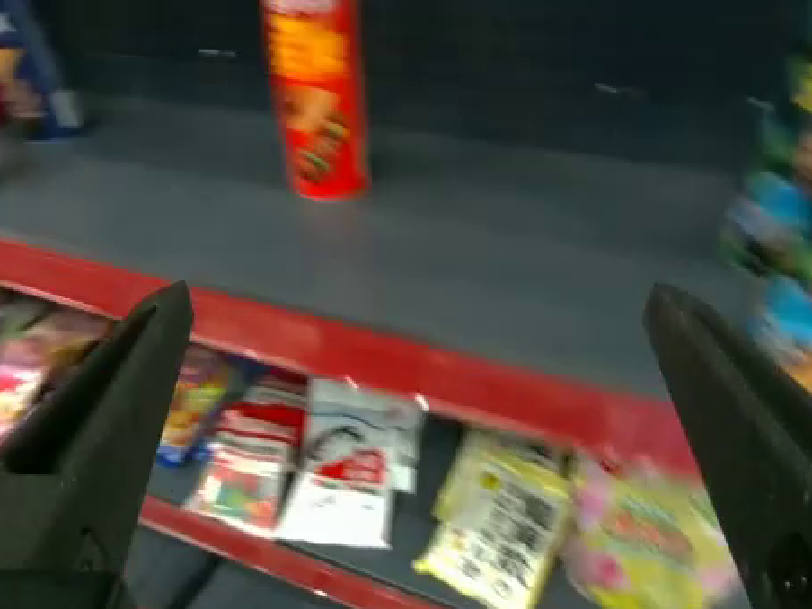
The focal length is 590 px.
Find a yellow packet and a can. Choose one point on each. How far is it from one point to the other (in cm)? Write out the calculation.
Yellow packet: at (489, 556), depth ≈ 67.7 cm
Can: at (333, 78), depth ≈ 44.5 cm
Difference in the image plane ≈ 48.1 cm
Depth difference = 67.7 - 44.5 = 23.2 cm
Distance = √(difference in the image plane² + depth difference²) = √(48.1² + 23.2²) = 53.4 cm
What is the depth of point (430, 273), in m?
0.43
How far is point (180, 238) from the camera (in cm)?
48.4
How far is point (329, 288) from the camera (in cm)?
41.9
